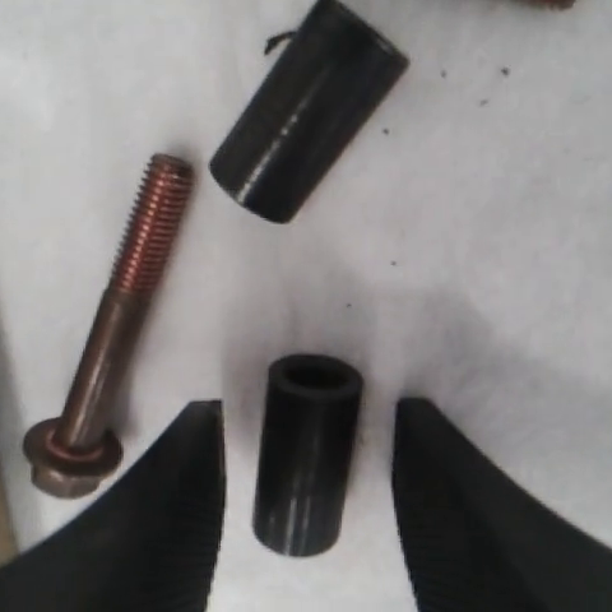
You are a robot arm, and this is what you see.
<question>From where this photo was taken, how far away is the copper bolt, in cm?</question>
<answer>About 12.2 centimetres.</answer>
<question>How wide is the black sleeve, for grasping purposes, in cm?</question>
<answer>About 1.6 centimetres.</answer>
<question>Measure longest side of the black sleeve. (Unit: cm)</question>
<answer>About 3.6 centimetres.</answer>
